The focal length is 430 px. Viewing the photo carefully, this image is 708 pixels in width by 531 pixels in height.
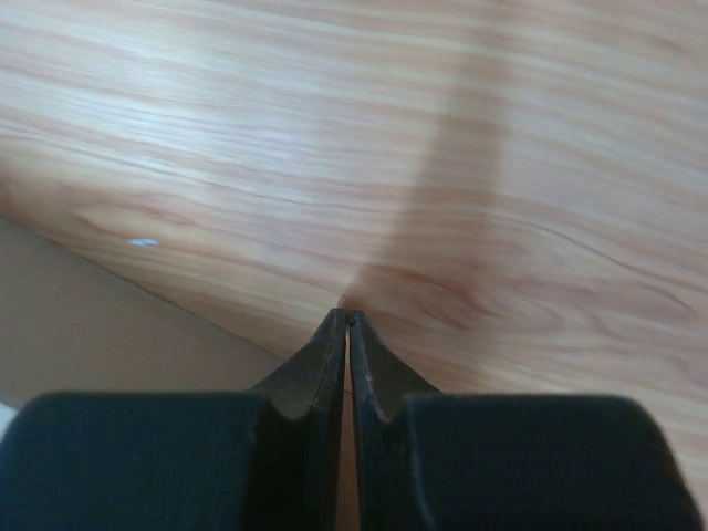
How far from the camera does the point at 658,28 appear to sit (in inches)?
3.83

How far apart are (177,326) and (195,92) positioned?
0.267ft

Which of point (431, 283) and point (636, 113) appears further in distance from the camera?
point (431, 283)

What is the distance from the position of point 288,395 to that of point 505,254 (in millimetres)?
82

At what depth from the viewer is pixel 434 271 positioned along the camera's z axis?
0.137 metres

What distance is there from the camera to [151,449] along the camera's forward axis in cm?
3.2

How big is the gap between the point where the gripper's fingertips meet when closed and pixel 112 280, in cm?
8.4

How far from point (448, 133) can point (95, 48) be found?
0.105m

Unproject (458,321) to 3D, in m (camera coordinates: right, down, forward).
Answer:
(0.036, 0.020, 0.144)

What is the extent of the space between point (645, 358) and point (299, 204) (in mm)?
122

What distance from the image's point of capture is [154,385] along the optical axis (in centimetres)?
13.5

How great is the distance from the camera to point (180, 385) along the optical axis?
139 millimetres

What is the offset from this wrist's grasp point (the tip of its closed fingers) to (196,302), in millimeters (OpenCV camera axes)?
(-52, -5, 13)

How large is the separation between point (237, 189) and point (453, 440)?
11.9 cm

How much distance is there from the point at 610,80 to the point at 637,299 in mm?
65

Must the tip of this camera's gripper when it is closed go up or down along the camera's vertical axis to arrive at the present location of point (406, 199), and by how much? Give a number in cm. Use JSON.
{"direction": "up", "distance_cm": 3.8}

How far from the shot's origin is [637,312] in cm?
13.0

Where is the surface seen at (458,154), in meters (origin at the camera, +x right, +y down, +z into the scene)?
(0.030, -0.030, 0.119)

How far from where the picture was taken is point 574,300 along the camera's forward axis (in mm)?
132

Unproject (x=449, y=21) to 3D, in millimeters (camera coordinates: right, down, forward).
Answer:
(24, -59, 104)

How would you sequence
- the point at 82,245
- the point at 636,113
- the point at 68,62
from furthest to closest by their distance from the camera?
the point at 82,245
the point at 68,62
the point at 636,113

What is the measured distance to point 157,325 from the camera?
15.2 cm

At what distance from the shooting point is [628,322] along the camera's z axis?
13.2 cm

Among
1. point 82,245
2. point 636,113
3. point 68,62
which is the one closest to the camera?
point 636,113

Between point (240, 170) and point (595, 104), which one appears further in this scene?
point (240, 170)

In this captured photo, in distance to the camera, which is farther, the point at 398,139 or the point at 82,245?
the point at 82,245

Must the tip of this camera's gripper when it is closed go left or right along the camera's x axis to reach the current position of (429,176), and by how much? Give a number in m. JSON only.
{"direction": "right", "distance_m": 0.029}
